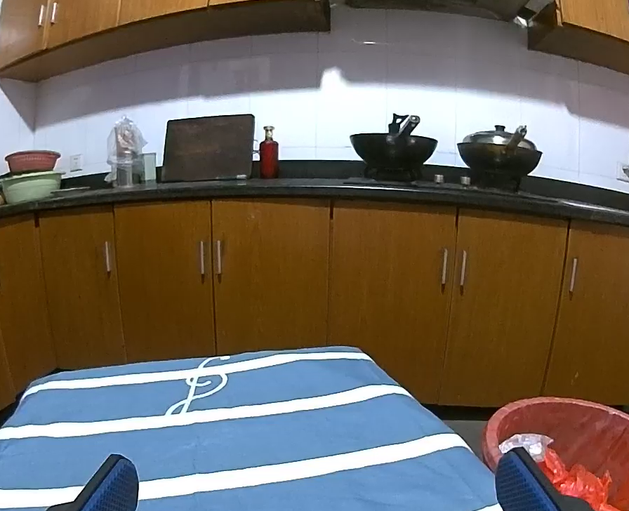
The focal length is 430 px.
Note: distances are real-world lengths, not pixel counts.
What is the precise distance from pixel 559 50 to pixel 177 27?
1638 millimetres

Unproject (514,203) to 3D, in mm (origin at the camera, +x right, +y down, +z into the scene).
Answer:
(603, -178, 1221)

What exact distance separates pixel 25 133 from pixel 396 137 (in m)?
1.976

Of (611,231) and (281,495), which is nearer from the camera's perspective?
(281,495)

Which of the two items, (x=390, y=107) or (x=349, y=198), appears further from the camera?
(x=390, y=107)

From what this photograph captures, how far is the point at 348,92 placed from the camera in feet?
5.878

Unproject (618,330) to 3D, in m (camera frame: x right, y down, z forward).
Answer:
(1.061, 0.214, 1.228)

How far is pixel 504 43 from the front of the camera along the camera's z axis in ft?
5.438

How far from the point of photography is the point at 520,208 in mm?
1225

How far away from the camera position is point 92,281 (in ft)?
4.813

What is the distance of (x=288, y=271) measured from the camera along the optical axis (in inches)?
53.57

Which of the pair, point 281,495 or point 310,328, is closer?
point 281,495

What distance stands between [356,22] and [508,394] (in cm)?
164.7

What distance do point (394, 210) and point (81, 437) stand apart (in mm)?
1061

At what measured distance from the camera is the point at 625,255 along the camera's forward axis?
46.70 inches

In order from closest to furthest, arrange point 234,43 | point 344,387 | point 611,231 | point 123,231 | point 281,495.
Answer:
point 281,495, point 344,387, point 611,231, point 123,231, point 234,43

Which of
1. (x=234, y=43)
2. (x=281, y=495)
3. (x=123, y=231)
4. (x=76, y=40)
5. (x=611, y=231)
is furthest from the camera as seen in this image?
(x=234, y=43)

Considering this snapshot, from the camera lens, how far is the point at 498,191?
1380 mm

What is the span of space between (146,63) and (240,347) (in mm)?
1486

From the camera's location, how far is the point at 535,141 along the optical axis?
66.86 inches

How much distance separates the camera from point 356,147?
152.6cm

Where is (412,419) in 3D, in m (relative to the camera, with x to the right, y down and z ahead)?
(0.122, 0.199, 0.496)

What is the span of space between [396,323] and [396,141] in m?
0.598
